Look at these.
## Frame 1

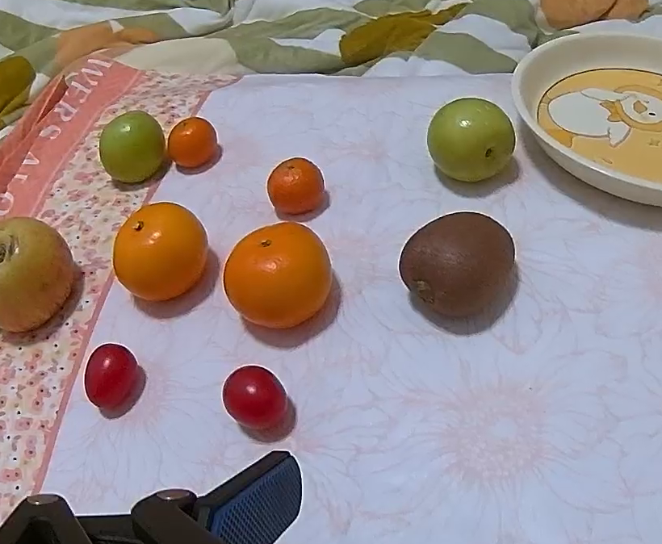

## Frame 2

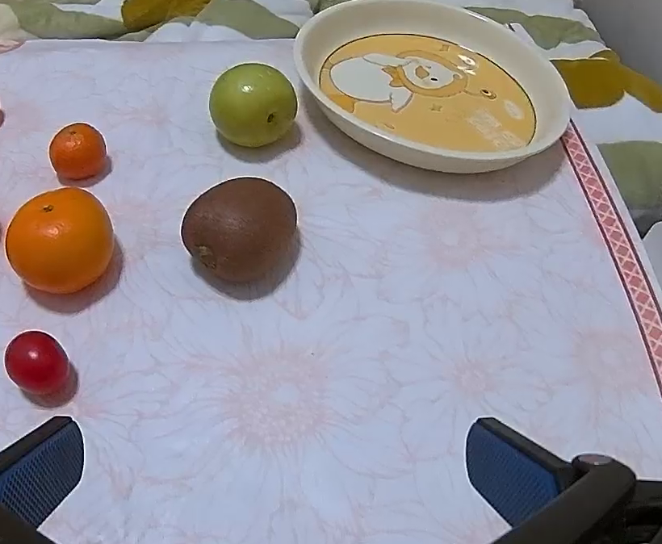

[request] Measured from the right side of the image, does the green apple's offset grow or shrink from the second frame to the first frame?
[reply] Shrink
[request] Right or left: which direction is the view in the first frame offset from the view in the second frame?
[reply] Left
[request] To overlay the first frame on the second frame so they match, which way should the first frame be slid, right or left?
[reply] Left
